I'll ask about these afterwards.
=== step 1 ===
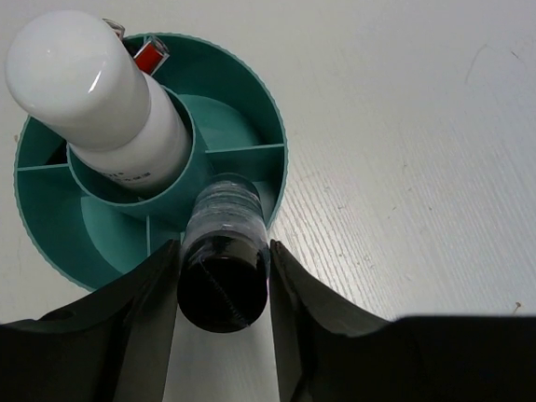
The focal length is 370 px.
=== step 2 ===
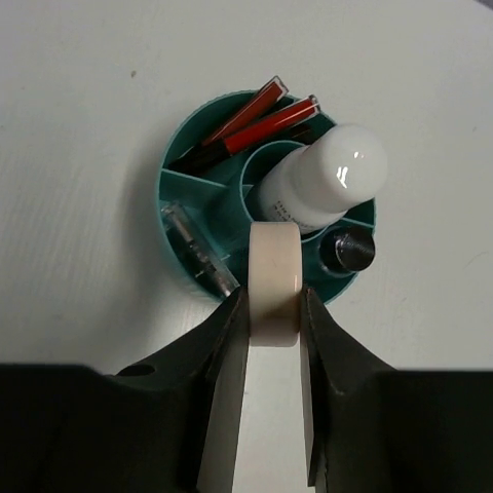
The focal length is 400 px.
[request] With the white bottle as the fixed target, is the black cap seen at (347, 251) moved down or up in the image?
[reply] up
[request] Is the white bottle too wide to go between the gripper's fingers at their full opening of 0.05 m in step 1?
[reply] no
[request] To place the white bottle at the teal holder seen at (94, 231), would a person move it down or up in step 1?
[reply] down
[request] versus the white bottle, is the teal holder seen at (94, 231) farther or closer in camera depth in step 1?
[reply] farther
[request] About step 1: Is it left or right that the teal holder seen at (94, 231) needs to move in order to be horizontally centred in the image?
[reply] right
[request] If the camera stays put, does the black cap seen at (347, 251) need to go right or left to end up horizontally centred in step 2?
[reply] left
